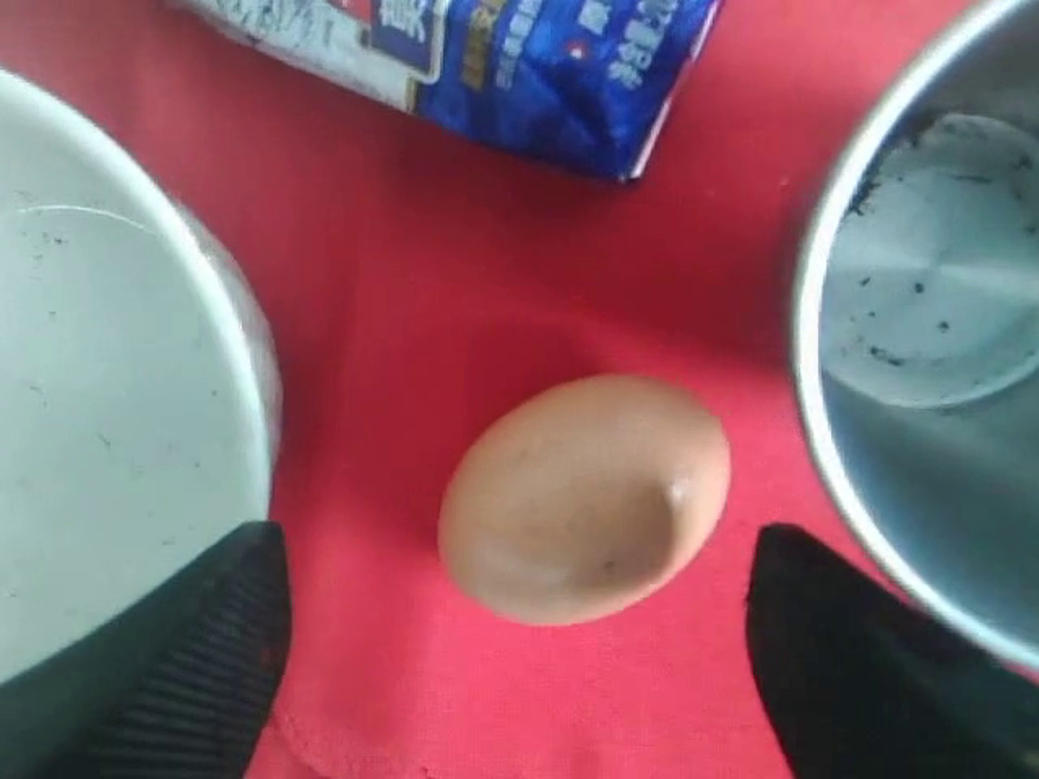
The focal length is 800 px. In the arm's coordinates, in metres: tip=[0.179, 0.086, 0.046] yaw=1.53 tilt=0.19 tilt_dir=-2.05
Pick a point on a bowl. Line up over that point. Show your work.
Bowl: pixel (98, 406)
Where the gripper would land: (543, 523)
Offset right in the image ~ -0.106 m
Offset up in the image ~ 0.002 m
Image right, in the arm's axes = (cos(yaw), sin(yaw)) = (cos(1.53), sin(1.53)) = (0.041, 0.999)
Image up, in the arm's axes = (-sin(yaw), cos(yaw)) = (-0.999, 0.041)
Move = offset right * image right + offset up * image up = -0.106 * (0.041, 0.999) + 0.002 * (-0.999, 0.041) = (-0.006, -0.106) m
New position = tip + move = (0.179, 0.086) + (-0.006, -0.106) = (0.173, -0.020) m
Distance to move = sqrt((-0.006)**2 + (-0.106)**2) = 0.106 m
Lined up before moving (within 0.02 m)? 0.106 >= 0.02, so no
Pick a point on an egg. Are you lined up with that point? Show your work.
Egg: pixel (585, 495)
Where the gripper would land: (543, 523)
Offset right in the image ~ 0.007 m
Offset up in the image ~ 0.004 m
Image right, in the arm's axes = (cos(yaw), sin(yaw)) = (cos(1.53), sin(1.53)) = (0.041, 0.999)
Image up, in the arm's axes = (-sin(yaw), cos(yaw)) = (-0.999, 0.041)
Move = offset right * image right + offset up * image up = 0.007 * (0.041, 0.999) + 0.004 * (-0.999, 0.041) = (-0.004, 0.007) m
New position = tip + move = (0.179, 0.086) + (-0.004, 0.007) = (0.175, 0.093) m
Distance to move = sqrt((-0.004)**2 + 0.007**2) = 0.008 m
Lined up (within 0.02 m)? 0.008 < 0.02, so yes
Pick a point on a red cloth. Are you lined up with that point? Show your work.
Red cloth: pixel (487, 244)
Where the gripper would land: (543, 523)
Offset right in the image ~ -0.018 m
Offset up in the image ~ 0.042 m
Image right, in the arm's axes = (cos(yaw), sin(yaw)) = (cos(1.53), sin(1.53)) = (0.041, 0.999)
Image up, in the arm's axes = (-sin(yaw), cos(yaw)) = (-0.999, 0.041)
Move = offset right * image right + offset up * image up = -0.018 * (0.041, 0.999) + 0.042 * (-0.999, 0.041) = (-0.043, -0.016) m
New position = tip + move = (0.179, 0.086) + (-0.043, -0.016) = (0.136, 0.070) m
Distance to move = sqrt((-0.043)**2 + (-0.016)**2) = 0.046 m
Lined up (within 0.02 m)? 0.046 >= 0.02, so no
